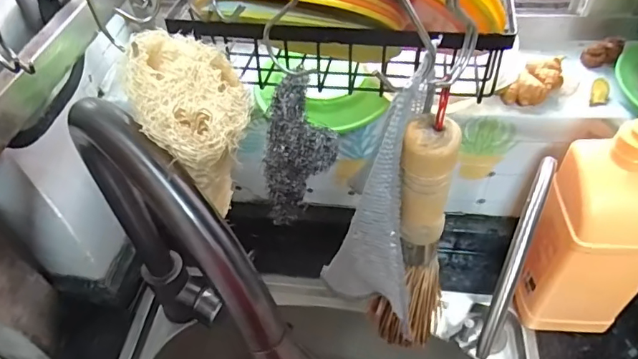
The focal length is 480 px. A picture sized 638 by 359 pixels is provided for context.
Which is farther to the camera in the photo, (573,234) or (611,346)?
(611,346)

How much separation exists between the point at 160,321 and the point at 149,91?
413mm

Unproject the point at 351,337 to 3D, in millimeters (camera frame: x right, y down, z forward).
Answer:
(47, 231, 705)

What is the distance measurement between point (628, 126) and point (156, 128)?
14.42 inches

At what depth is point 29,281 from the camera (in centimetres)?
49.9

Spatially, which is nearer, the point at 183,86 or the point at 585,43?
the point at 183,86

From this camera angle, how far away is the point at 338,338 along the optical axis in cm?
70.5

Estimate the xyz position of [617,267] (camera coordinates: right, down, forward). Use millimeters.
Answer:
(267, 80, 448)

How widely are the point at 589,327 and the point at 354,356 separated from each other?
30.9 centimetres

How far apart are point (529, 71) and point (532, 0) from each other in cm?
13.0

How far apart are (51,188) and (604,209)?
0.49 meters

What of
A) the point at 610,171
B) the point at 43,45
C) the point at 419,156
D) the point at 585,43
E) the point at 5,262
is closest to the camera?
the point at 419,156

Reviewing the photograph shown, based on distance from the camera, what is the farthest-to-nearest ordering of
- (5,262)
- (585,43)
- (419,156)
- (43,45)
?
(585,43)
(5,262)
(43,45)
(419,156)

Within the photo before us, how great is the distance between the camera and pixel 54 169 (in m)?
0.44

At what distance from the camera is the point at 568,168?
0.44m

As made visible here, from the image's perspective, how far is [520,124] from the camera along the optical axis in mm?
472

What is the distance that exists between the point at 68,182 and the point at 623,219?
506 mm

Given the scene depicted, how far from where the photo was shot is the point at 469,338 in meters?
0.51

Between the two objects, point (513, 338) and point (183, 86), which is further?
point (513, 338)

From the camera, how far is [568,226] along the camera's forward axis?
0.43m

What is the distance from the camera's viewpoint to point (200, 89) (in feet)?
0.87

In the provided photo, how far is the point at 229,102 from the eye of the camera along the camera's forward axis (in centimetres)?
26.9

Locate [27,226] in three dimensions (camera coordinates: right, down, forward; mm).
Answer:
(-304, 49, 487)
